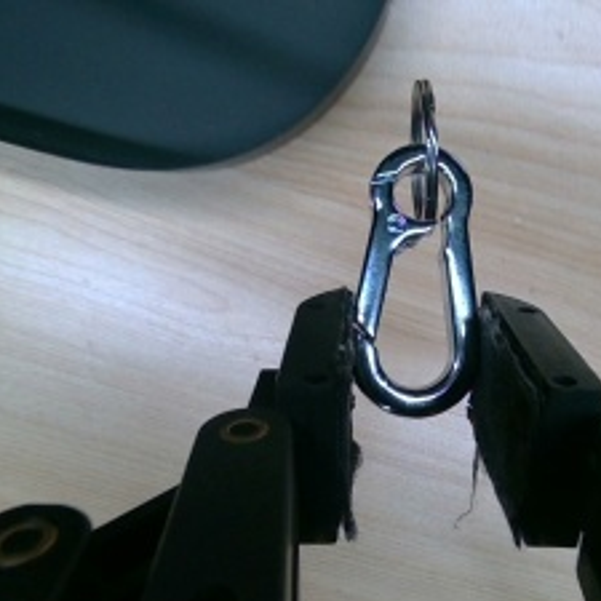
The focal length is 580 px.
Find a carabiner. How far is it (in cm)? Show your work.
Location: (399, 231)
Edges: (361, 280), (471, 280)
Apparent size = 471 - 361 = 110 px
Physical size ~ 1.9 cm
Distance from the camera = focal length * physical size / apparent size = 580 * 1.9 / 110 = 10.0 cm
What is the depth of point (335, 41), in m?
0.191
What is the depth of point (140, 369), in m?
0.221
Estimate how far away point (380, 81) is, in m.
0.198
